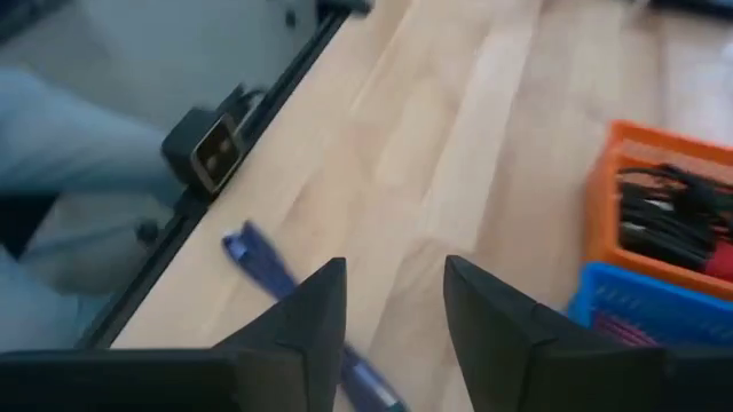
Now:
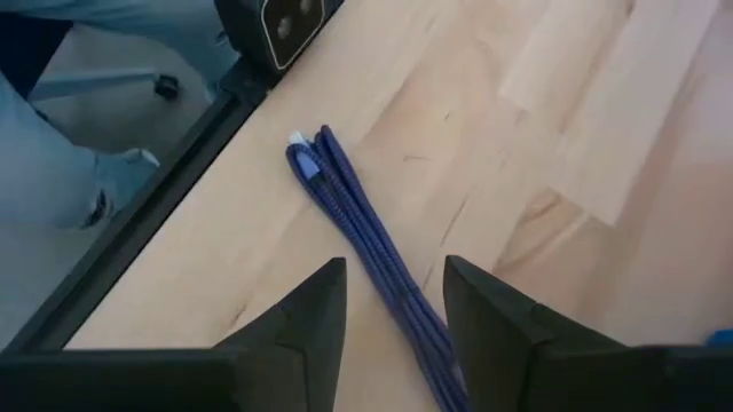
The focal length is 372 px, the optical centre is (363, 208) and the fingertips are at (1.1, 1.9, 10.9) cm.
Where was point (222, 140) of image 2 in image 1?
[177, 245]
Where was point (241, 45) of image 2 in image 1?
[186, 179]
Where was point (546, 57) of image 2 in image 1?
[404, 149]
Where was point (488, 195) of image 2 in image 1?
[376, 247]
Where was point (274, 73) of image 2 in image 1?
[210, 193]
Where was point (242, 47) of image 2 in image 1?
[187, 180]
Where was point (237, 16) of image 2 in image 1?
[178, 160]
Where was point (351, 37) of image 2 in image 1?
[264, 161]
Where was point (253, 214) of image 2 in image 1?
[202, 292]
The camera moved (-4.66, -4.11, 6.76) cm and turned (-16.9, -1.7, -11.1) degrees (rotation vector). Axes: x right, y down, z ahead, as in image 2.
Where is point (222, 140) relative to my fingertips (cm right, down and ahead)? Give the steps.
Same point in image 1: (177, 245)
Lens distortion: small
Without the rotation = (177, 245) rotated by (16.9, 1.7, 11.1) degrees = (193, 99)
Parallax in y = 99 - 140 = -41 px
Pixels from centre = 99 - 208 = -109 px
Depth = (focal length * move down - pixels from centre * move ahead) / parallax = (372 * (-4.11) - (-109) * 6.76) / (-41) = (-1528.92 - (-736.84)) / (-41) = -792.08 / (-41) = 19.3 cm
Right of the camera = (x - centre x) * depth / focal length = (222 - 363) * 19.3 / 372 = -7.3 cm
Down from the camera = (y - centre y) * depth / focal length = (140 - 208) * 19.3 / 372 = -3.5 cm
From the fingertips = (right, down, depth) - fingertips = (-7.3, -3.5, 19.3) - (1.1, 1.9, 10.9) = (-8.4, -5.4, 8.4) cm
Is that point where the fingertips would close? no
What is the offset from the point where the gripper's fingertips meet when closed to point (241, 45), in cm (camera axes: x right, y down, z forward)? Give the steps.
Same point in image 1: (186, 179)
Lens distortion: small
Without the rotation = (186, 179) rotated by (16.9, 1.7, 11.1) degrees = (206, 28)
Parallax in x = 206 - 241 = -35 px
Pixels from centre = 206 - 363 = -157 px
Depth = (focal length * move right - pixels from centre * move ahead) / parallax = (372 * (-4.66) - (-157) * 6.76) / (-35) = (-1733.52 - (-1061.32)) / (-35) = -672.2 / (-35) = 19.2 cm
Right of the camera = (x - centre x) * depth / focal length = (241 - 363) * 19.2 / 372 = -6.3 cm
Down from the camera = (y - centre y) * depth / focal length = (45 - 208) * 19.2 / 372 = -8.4 cm
From the fingertips = (right, down, depth) - fingertips = (-6.3, -8.4, 19.2) - (1.1, 1.9, 10.9) = (-7.4, -10.3, 8.3) cm
Is that point where the fingertips would close? no
